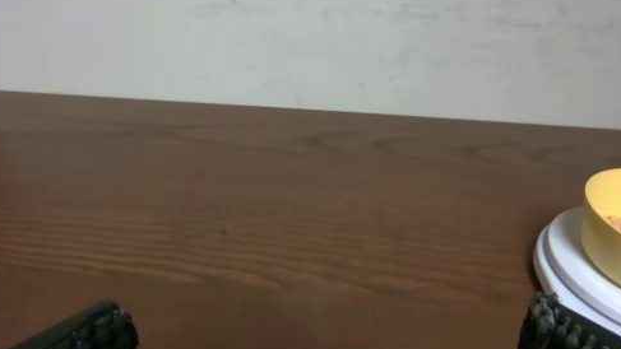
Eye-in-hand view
Operator: If you measured from the camera, how much farther would point (x=523, y=279) be than the scale near (x=583, y=280) in mm? Number only.
Robot: 48
Operator: If you measured from the camera, how much farther would point (x=519, y=89) be than point (x=209, y=266) in mm? Number only.
Robot: 244
Operator: So how far away from us is point (x=455, y=124) in this picture in mm? Number only.
Robot: 586
Operator: How far does the camera sit from point (x=379, y=280) in mm? Number only.
Robot: 324
